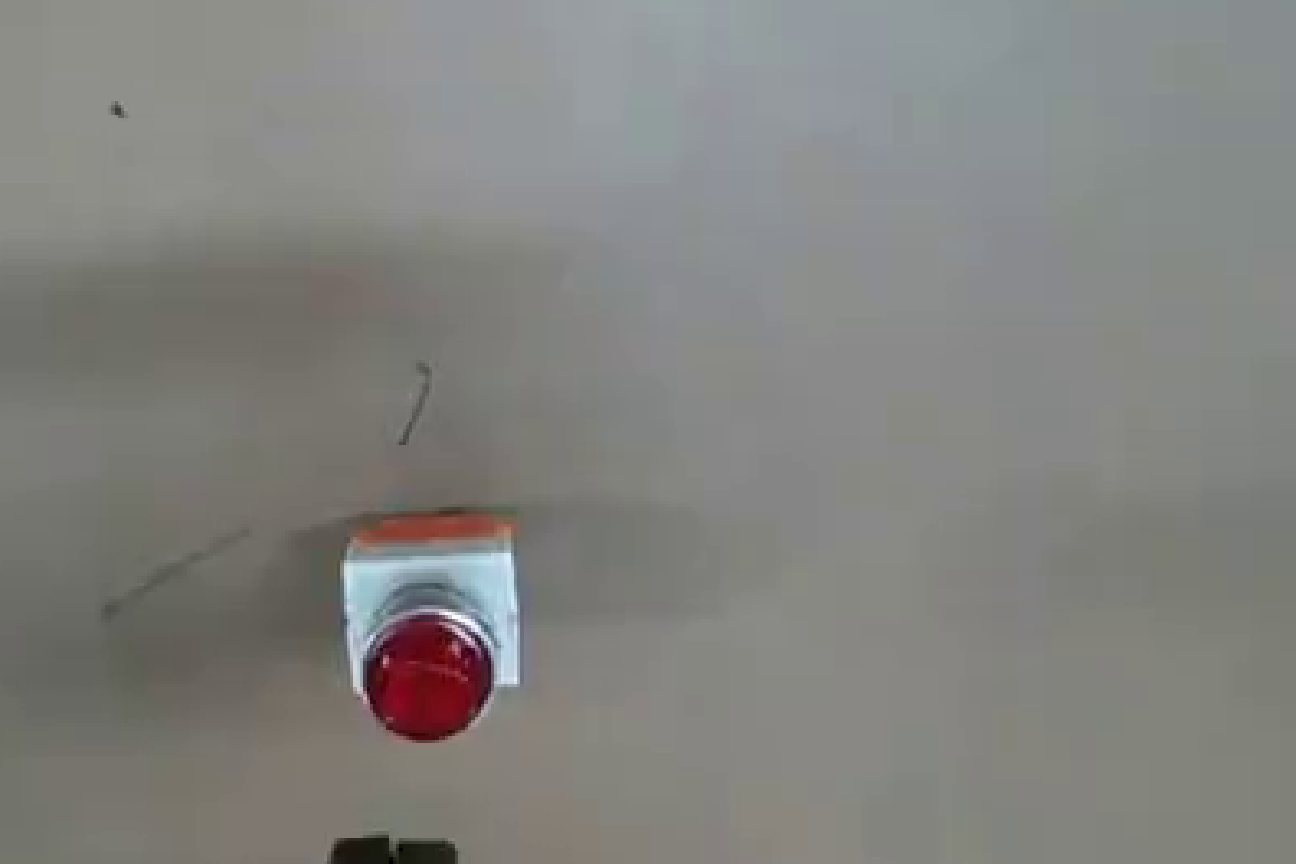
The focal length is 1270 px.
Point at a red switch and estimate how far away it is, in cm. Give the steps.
Pixel: (427, 633)
Edge pixels: (364, 675), (495, 675)
Span in the image = 495 - 364 = 131 px
Actual span ≈ 2.5 cm
Distance = focal length · actual span / span in the image = 1270 · 2.5 / 131 = 24.2 cm
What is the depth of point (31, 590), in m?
0.32
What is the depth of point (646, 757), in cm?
33.0
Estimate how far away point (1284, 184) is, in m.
0.30
